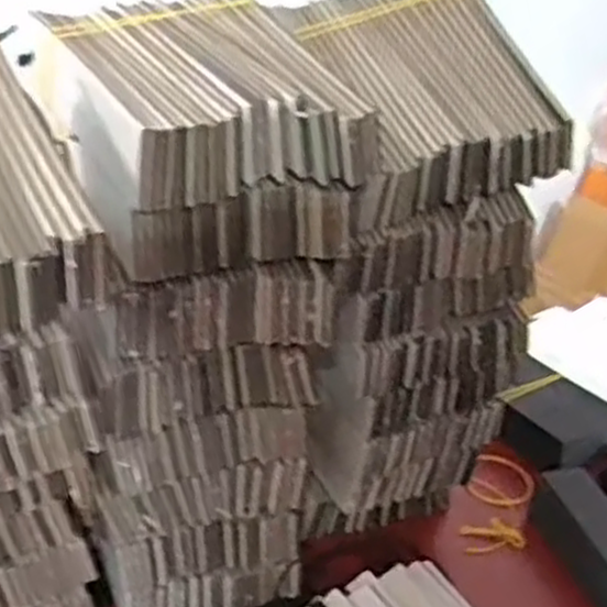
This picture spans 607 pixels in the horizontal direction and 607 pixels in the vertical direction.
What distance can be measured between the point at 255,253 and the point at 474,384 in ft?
0.58

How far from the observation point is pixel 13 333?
25.6 centimetres

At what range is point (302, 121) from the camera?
0.32 m

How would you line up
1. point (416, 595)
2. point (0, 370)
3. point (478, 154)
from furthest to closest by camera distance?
point (416, 595), point (478, 154), point (0, 370)

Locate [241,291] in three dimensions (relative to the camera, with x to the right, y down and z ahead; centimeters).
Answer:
(-2.5, -0.5, 34.7)

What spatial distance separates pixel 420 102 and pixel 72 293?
191 millimetres

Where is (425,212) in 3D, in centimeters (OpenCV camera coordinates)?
(5.3, -4.0, 38.3)

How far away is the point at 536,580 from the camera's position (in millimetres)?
530

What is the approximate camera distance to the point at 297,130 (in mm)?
322

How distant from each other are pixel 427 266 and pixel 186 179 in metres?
0.13

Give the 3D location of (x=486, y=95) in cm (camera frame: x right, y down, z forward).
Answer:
(8.0, -9.2, 38.3)

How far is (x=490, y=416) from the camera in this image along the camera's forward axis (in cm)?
49.2

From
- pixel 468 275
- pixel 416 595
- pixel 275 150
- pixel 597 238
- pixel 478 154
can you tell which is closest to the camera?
pixel 275 150

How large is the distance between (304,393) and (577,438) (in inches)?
10.87

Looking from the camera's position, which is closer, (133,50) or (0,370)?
(0,370)

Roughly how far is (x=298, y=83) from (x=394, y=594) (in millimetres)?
276

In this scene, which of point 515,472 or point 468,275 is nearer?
point 468,275

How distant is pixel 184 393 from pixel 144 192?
0.315 feet

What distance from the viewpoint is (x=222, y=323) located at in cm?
35.2

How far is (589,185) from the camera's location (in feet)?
4.49

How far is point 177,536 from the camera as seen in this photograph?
1.364ft

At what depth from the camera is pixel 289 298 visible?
353 mm

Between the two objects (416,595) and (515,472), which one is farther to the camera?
(515,472)
